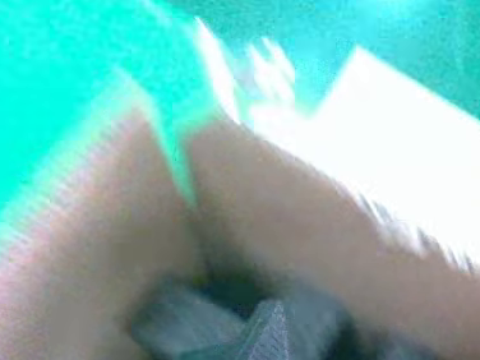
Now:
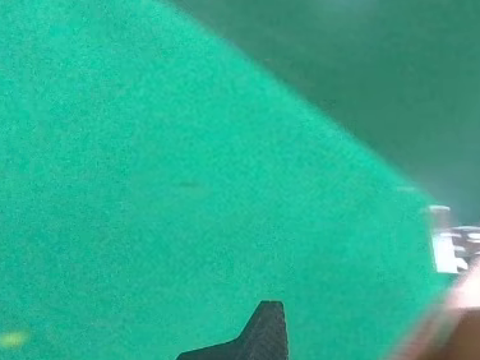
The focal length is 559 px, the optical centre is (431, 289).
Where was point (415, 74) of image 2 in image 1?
out of view
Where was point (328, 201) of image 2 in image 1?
[53, 41]
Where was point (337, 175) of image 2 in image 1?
[60, 6]
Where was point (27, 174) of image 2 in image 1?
out of view
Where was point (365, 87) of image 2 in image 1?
out of view
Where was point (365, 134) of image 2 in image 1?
out of view
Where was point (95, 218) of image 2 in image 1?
out of view
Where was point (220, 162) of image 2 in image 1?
out of view
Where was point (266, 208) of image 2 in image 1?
out of view
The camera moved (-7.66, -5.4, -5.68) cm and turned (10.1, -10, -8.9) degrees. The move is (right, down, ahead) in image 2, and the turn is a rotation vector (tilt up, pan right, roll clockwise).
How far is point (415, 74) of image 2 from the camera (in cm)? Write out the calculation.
Match in image 1: out of view, so can't triangulate
Depth by eye ≈ 57.5 cm
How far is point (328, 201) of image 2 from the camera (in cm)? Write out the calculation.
Match in image 1: (53, 41)
Lens distortion: too large to triangulate
Depth by eye ≈ 52.4 cm
